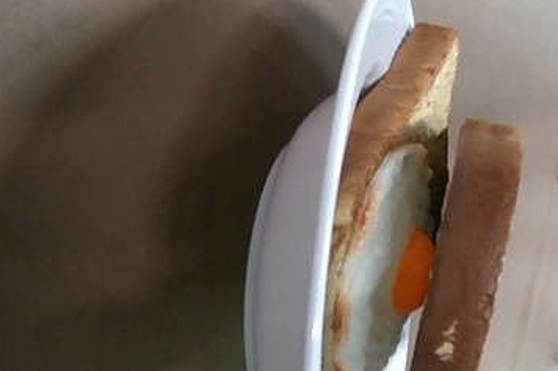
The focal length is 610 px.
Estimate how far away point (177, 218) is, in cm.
20.6
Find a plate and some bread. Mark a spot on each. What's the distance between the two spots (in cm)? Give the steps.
Plate: pixel (293, 224), depth ≈ 15.6 cm
Bread: pixel (485, 185), depth ≈ 15.5 cm
Difference in the image plane ≈ 5.0 cm
Depth difference = 15.6 - 15.5 = 0.1 cm
Straight-line distance = sqrt(difference in the image plane^2 + depth difference^2) = sqrt(5.0^2 + 0.1^2) = 5.0 cm
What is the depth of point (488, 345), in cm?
66.7
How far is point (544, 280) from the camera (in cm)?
85.6
